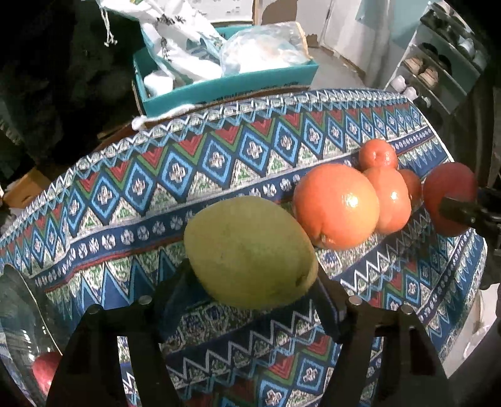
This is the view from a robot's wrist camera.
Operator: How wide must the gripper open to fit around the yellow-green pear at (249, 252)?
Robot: 6 cm
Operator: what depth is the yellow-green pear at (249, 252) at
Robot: 8 cm
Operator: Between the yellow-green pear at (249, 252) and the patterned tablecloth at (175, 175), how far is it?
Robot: 10 cm
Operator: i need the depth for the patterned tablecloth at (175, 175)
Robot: 15 cm
